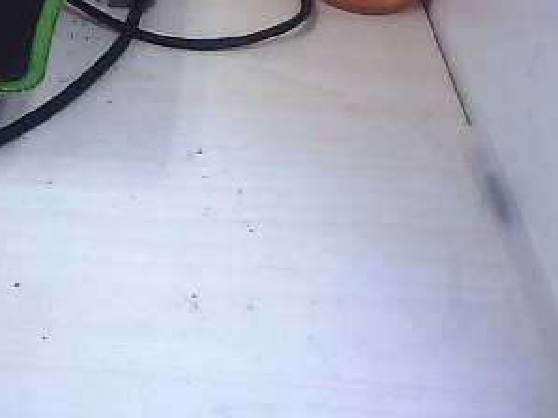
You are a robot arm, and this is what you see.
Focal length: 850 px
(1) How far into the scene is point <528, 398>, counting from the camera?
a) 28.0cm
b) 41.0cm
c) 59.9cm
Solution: a)
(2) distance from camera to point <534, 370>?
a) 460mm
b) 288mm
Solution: b)
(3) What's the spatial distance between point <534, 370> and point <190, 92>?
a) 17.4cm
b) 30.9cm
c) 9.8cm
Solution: a)
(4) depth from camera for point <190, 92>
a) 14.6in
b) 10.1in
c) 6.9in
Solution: a)
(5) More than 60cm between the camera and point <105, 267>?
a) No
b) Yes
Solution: a)
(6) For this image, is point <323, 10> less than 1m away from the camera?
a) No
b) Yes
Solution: b)
